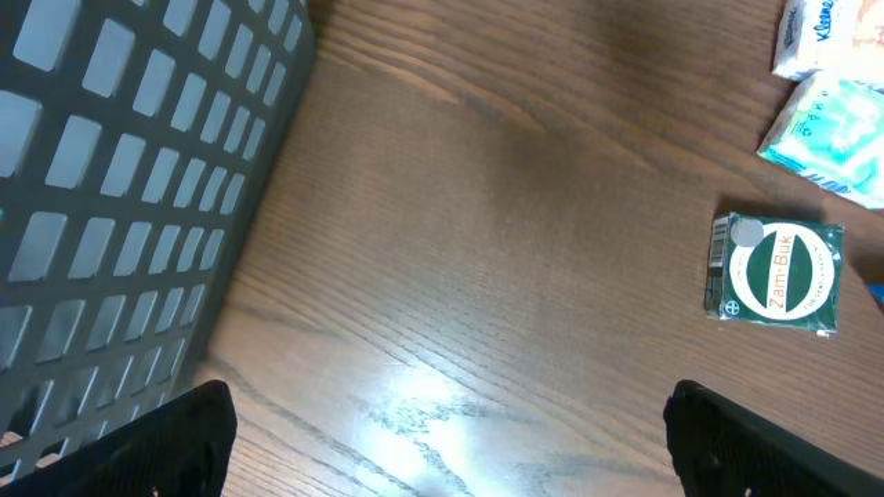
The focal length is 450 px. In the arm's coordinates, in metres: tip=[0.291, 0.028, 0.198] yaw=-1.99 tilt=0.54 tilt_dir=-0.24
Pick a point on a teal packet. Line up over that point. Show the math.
Teal packet: pixel (823, 140)
Spot straight below the gripper: (475, 324)
Gap right in the picture ≈ 0.199 m
Gap up in the picture ≈ 0.109 m
Picture right, in the arm's axes = (cos(yaw), sin(yaw)) = (cos(-1.99), sin(-1.99)) = (-0.407, -0.913)
Picture up, in the arm's axes = (-sin(yaw), cos(yaw)) = (0.913, -0.407)
Move = gap right · picture right + gap up · picture up = 0.199 · (-0.407, -0.913) + 0.109 · (0.913, -0.407) = (0.019, -0.226) m
New position = tip + move = (0.291, 0.028) + (0.019, -0.226) = (0.310, -0.198) m
Distance to move = √(0.019² + (-0.226)²) = 0.227 m
Lined up before the move (within 0.02 m)? 0.227 ≥ 0.02, so no
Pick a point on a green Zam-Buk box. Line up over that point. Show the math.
Green Zam-Buk box: pixel (775, 256)
Spot straight below the gripper: (475, 324)
Gap right in the picture ≈ 0.174 m
Gap up in the picture ≈ 0.044 m
Picture right, in the arm's axes = (cos(yaw), sin(yaw)) = (cos(-1.99), sin(-1.99)) = (-0.407, -0.913)
Picture up, in the arm's axes = (-sin(yaw), cos(yaw)) = (0.913, -0.407)
Move = gap right · picture right + gap up · picture up = 0.174 · (-0.407, -0.913) + 0.044 · (0.913, -0.407) = (-0.031, -0.177) m
New position = tip + move = (0.291, 0.028) + (-0.031, -0.177) = (0.260, -0.149) m
Distance to move = √((-0.031)² + (-0.177)²) = 0.180 m
Lined up before the move (within 0.02 m)? 0.180 ≥ 0.02, so no
